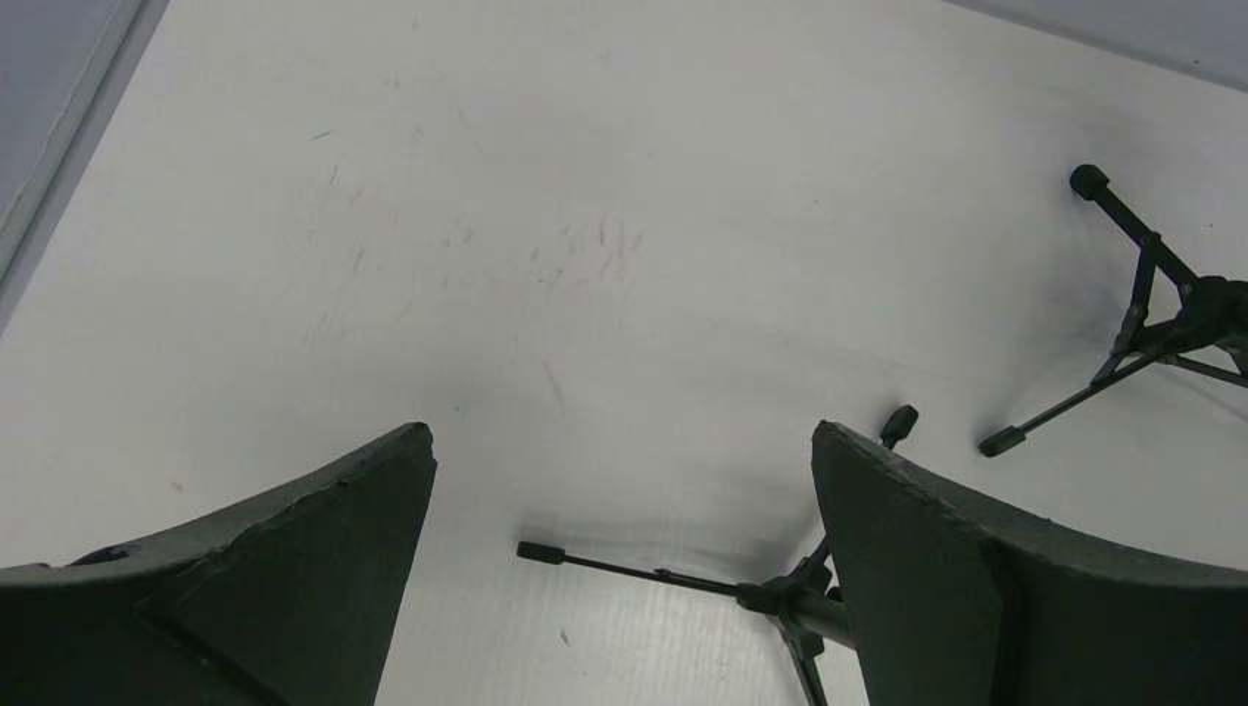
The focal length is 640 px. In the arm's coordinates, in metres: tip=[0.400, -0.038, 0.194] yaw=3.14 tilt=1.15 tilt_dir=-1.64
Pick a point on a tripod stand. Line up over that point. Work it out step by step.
Tripod stand: pixel (1210, 322)
Where the gripper would land: (580, 491)
Offset right in the picture ≈ 0.299 m
Offset up in the picture ≈ 0.078 m
Picture right, in the arm's axes = (cos(yaw), sin(yaw)) = (cos(3.14), sin(3.14)) = (-1.000, 0.002)
Picture up, in the arm's axes = (-sin(yaw), cos(yaw)) = (-0.002, -1.000)
Move = offset right × picture right + offset up × picture up = 0.299 × (-1.000, 0.002) + 0.078 × (-0.002, -1.000) = (-0.299, -0.077) m
New position = tip + move = (0.400, -0.038) + (-0.299, -0.077) = (0.101, -0.115) m
Distance to move = √((-0.299)² + (-0.077)²) = 0.309 m
Already lined up (within 0.02 m)? 0.309 ≥ 0.02, so no
